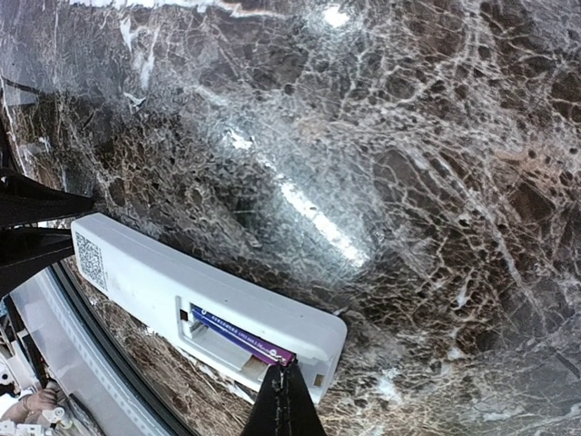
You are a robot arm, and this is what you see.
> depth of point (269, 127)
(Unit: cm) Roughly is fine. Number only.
10
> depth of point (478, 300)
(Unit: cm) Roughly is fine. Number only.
8
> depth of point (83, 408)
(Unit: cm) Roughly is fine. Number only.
41
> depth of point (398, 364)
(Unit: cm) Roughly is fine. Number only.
10
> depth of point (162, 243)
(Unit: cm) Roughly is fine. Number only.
14
